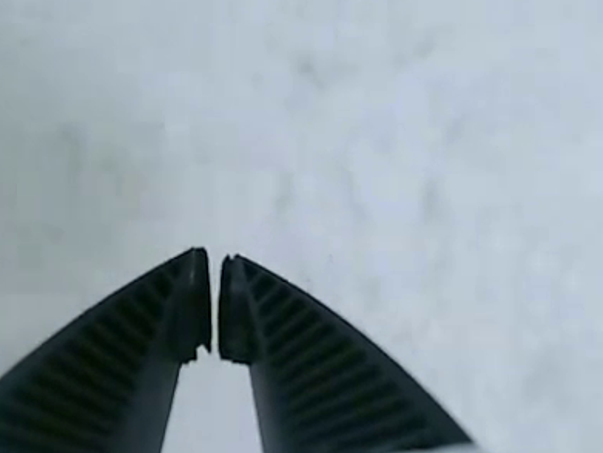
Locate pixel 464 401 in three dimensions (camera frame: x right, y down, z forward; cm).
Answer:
(4.0, 4.3, 17.9)

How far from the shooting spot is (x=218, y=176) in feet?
0.584

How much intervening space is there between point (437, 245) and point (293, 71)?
0.058m

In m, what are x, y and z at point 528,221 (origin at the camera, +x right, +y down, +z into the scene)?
(0.057, -0.002, 0.182)

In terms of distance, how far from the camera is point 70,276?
175mm

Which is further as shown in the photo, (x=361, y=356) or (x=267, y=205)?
(x=267, y=205)

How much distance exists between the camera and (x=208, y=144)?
0.584 ft

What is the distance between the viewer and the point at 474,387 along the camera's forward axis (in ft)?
0.589

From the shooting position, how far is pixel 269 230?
7.01 inches

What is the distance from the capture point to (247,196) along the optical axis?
17.8cm

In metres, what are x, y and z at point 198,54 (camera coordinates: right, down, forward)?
(-0.027, -0.045, 0.178)

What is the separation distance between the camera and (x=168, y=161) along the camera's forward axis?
0.177m

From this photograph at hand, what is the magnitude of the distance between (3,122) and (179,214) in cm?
5.2

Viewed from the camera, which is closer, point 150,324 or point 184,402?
point 150,324

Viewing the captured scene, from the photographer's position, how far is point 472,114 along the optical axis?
0.182m

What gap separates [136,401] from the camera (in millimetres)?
95

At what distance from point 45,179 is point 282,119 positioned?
0.208ft

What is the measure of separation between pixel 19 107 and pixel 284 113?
6.9 centimetres

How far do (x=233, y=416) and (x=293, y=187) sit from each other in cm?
5.9

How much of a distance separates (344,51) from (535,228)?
6.6 cm

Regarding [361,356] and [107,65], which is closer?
[361,356]
